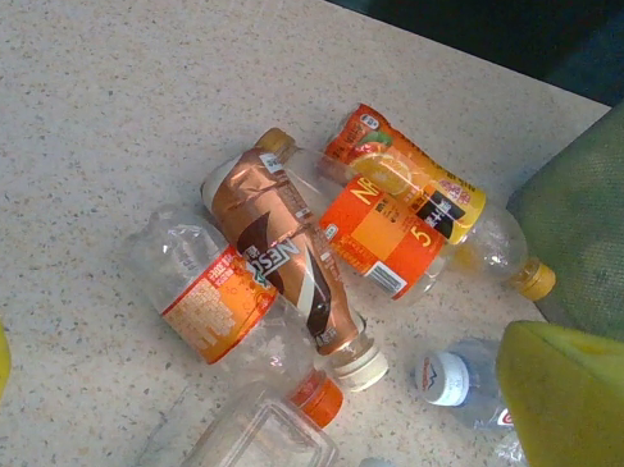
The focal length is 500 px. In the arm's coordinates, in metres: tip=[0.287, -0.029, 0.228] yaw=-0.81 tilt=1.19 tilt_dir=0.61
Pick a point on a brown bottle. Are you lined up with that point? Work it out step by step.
Brown bottle: at (283, 246)
Spot straight below the gripper: below the picture
Gap right in the picture ≈ 0.080 m
Gap up in the picture ≈ 0.123 m
Picture right, in the arm's axes = (cos(yaw), sin(yaw)) = (cos(-0.81), sin(-0.81)) = (0.689, -0.724)
Picture up, in the arm's axes = (-sin(yaw), cos(yaw)) = (0.724, 0.689)
Move = gap right × picture right + gap up × picture up = 0.080 × (0.689, -0.724) + 0.123 × (0.724, 0.689) = (0.144, 0.027) m
Goal = tip + move = (0.287, -0.029) + (0.144, 0.027) = (0.431, -0.002) m
Length of the move = √(0.144² + 0.027²) = 0.147 m
Lined up (within 0.02 m)? 0.147 ≥ 0.02, so no
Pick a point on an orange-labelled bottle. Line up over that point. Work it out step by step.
Orange-labelled bottle: at (379, 236)
Spot straight below the gripper: below the picture
Gap right in the picture ≈ 0.150 m
Gap up in the picture ≈ 0.143 m
Picture right, in the arm's axes = (cos(yaw), sin(yaw)) = (cos(-0.81), sin(-0.81)) = (0.689, -0.724)
Picture up, in the arm's axes = (-sin(yaw), cos(yaw)) = (0.724, 0.689)
Move = gap right × picture right + gap up × picture up = 0.150 × (0.689, -0.724) + 0.143 × (0.724, 0.689) = (0.207, -0.010) m
Goal = tip + move = (0.287, -0.029) + (0.207, -0.010) = (0.494, -0.039) m
Length of the move = √(0.207² + (-0.010)²) = 0.207 m
Lined up before moving (within 0.02 m)? 0.207 ≥ 0.02, so no
